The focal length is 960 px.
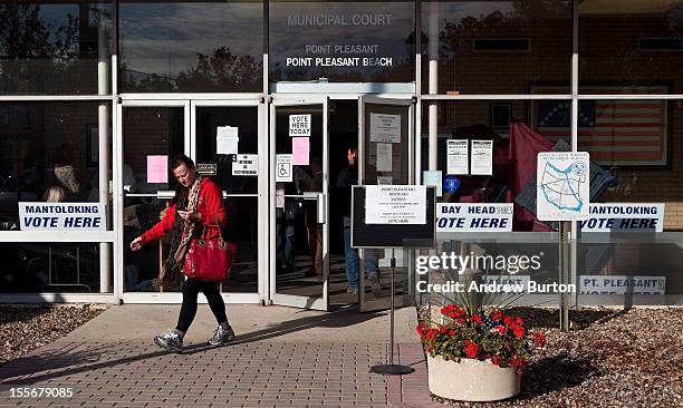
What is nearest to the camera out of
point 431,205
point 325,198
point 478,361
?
point 478,361

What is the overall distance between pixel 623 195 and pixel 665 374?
3476 millimetres

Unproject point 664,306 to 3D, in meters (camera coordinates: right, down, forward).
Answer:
(3.67, 1.16, 10.90)

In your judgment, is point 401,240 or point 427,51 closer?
point 401,240

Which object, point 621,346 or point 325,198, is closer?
point 621,346

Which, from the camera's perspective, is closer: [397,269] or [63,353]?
[63,353]

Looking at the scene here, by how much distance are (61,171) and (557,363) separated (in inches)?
239

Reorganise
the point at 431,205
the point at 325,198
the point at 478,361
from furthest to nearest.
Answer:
the point at 325,198 > the point at 431,205 > the point at 478,361

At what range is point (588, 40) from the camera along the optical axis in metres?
10.9

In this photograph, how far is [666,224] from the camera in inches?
428

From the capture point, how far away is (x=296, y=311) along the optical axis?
10.6 meters

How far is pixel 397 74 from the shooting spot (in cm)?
1096

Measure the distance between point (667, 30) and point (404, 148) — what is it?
329 cm

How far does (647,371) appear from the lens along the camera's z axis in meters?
7.80

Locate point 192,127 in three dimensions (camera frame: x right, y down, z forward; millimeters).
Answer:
(-1691, -868, 10875)

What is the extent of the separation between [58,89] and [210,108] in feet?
5.91

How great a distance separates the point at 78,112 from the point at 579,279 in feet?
19.9

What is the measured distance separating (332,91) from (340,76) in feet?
0.67

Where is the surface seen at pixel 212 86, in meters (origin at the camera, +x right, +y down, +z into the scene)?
(-1.48, -1.35, 10.98)

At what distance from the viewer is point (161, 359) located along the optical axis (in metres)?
8.34

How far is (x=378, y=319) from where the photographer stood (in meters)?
10.2

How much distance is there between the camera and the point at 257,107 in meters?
10.9

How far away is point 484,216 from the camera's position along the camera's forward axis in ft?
35.8
